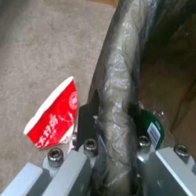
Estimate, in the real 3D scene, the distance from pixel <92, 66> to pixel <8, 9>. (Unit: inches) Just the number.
16
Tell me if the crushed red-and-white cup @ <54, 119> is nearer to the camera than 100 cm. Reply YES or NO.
YES
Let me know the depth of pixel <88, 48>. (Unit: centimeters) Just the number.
66
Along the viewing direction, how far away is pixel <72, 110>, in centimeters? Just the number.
48
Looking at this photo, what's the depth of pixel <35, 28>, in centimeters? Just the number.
67
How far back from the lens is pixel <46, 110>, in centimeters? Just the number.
42
